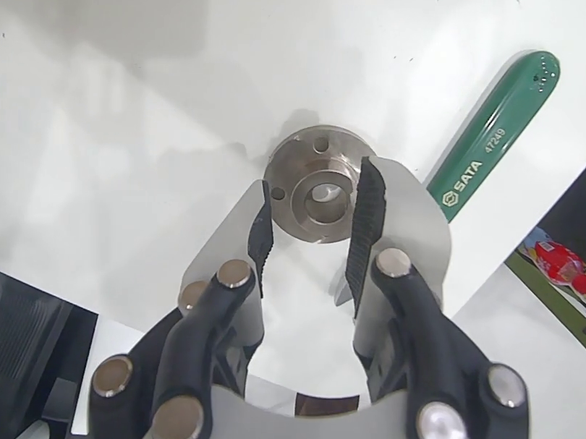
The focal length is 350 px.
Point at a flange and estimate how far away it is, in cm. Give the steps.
Position in the image: (304, 165)
Endpoints: (297, 238), (329, 125)
Apparent size = √((329 − 297)² + (238 − 125)²) = 117 px
Physical size ≈ 5.1 cm
Depth = focal length × physical size / apparent size = 350 × 5.1 / 117 = 15.3 cm
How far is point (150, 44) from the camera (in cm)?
14.2
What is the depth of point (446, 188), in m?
0.16
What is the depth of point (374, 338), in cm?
8.7
